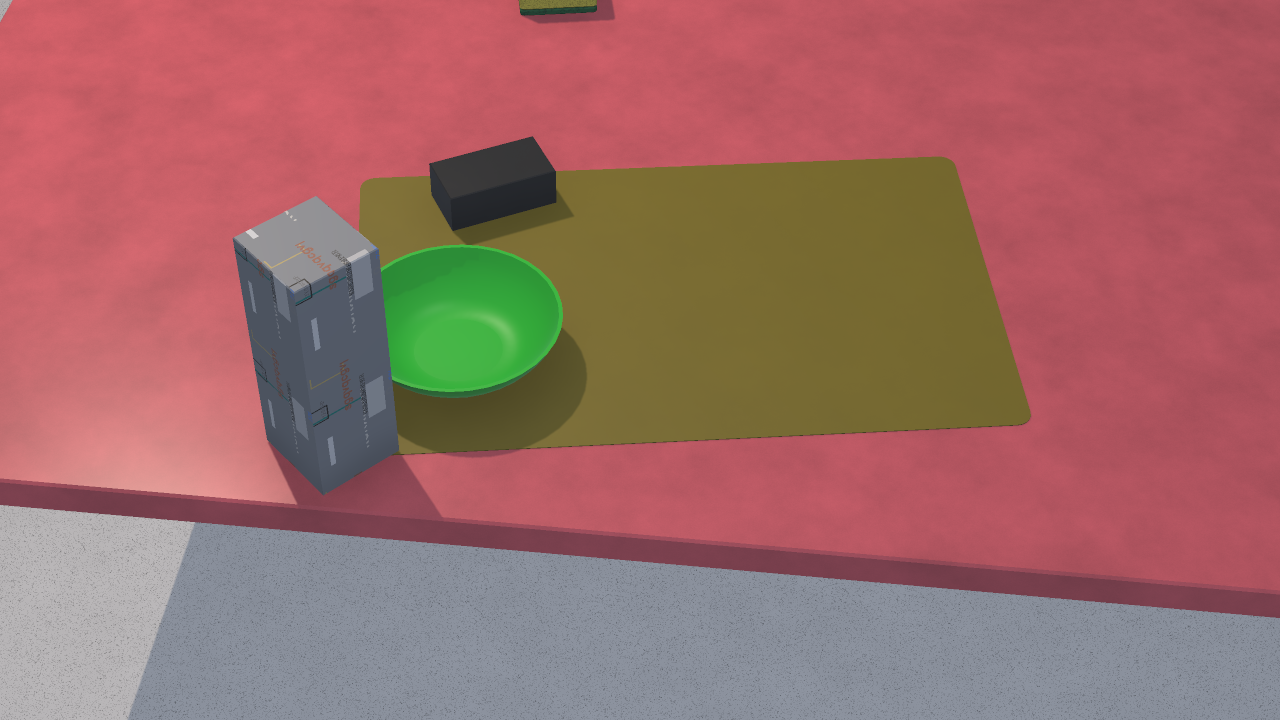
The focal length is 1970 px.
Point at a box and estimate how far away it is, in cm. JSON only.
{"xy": [493, 183], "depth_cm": 159.3}
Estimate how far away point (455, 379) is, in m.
1.478
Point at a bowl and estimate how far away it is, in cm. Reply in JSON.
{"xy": [466, 319], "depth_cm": 152.4}
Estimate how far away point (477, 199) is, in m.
1.591
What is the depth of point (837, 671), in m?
2.124
